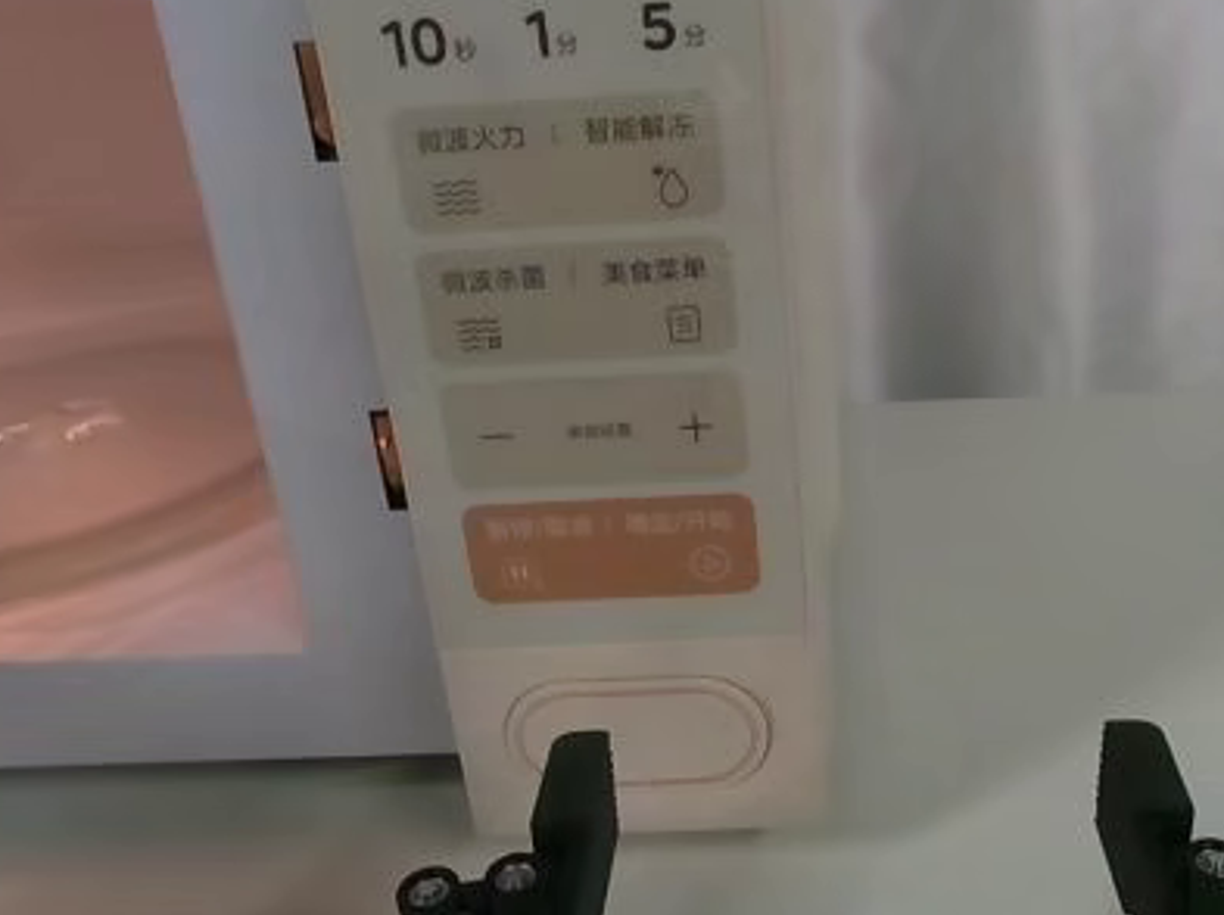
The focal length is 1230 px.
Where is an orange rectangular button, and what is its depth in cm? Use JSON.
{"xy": [686, 543], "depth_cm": 24.8}
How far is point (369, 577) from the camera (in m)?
0.272
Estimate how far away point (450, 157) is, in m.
0.219
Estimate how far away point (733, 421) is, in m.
0.238
